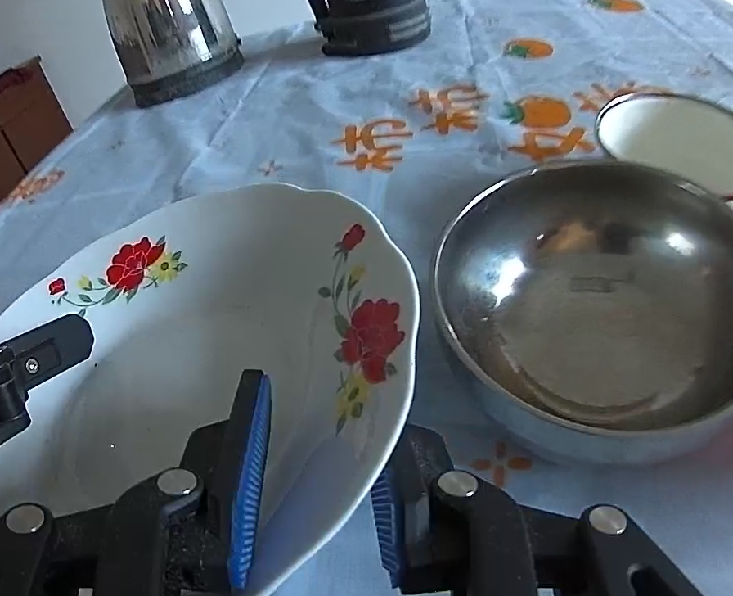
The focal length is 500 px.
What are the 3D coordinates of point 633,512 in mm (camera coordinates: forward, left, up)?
(150, -97, -78)

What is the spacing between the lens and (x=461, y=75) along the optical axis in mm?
420

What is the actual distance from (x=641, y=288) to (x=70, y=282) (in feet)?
0.77

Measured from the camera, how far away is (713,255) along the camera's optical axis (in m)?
0.16

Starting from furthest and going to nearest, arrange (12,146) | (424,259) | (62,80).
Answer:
(62,80), (12,146), (424,259)

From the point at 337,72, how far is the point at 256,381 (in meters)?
0.46

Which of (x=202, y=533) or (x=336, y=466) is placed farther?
(x=336, y=466)

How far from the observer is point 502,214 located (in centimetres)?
19.1

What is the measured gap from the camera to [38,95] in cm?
191.2

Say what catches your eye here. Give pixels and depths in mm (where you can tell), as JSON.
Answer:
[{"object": "steel bowl", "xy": [608, 299], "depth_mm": 179}, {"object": "flowered plate", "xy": [174, 331], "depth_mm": 192}, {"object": "pale tablecloth", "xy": [673, 553]}]

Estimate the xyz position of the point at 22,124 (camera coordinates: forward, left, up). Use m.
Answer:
(1.846, 1.601, 0.797)

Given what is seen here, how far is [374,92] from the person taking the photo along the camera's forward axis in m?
0.43

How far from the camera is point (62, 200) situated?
42.7 centimetres

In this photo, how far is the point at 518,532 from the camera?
0.07 m

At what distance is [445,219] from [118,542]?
0.817 ft

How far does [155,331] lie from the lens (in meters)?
0.19

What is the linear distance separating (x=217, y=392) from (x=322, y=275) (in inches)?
2.18

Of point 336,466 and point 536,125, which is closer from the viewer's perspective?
point 336,466
